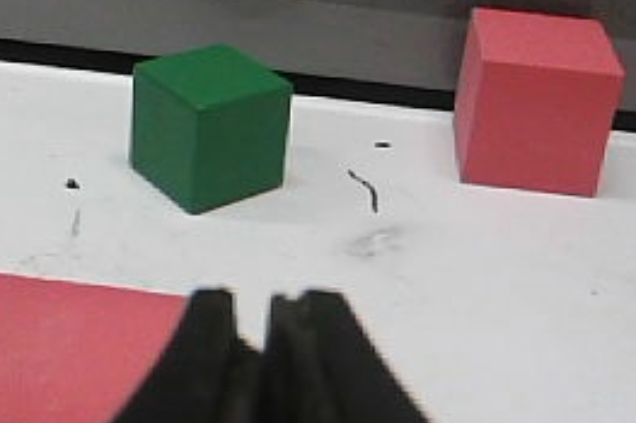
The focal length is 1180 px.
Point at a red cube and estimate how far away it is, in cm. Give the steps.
Location: (538, 93)
Edges: (527, 186), (548, 16)
Size in pixels = √((548 − 527)² + (186 − 16)²) = 171 px
Physical size ≈ 7.8 cm
Depth = focal length × physical size ÷ size in pixels = 1180 × 7.8 ÷ 171 = 53.8 cm
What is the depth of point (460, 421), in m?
0.382
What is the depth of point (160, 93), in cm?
47.2
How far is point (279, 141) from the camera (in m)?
0.488
